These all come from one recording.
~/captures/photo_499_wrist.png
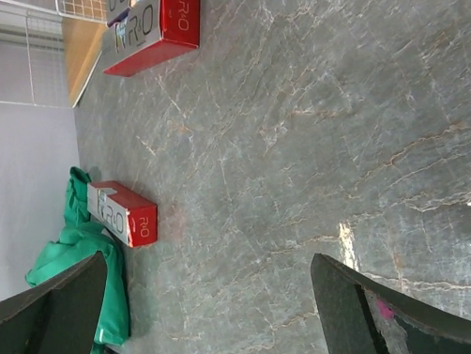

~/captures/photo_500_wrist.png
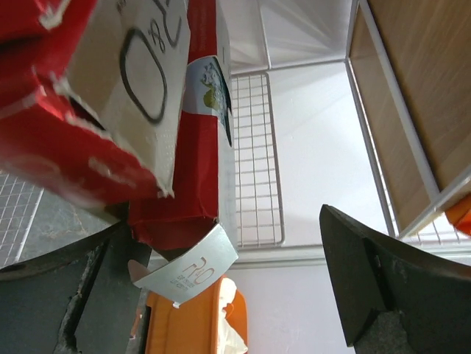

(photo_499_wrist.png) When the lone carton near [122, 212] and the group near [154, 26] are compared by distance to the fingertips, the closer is the group.
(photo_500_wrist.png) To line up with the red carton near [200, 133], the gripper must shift left.
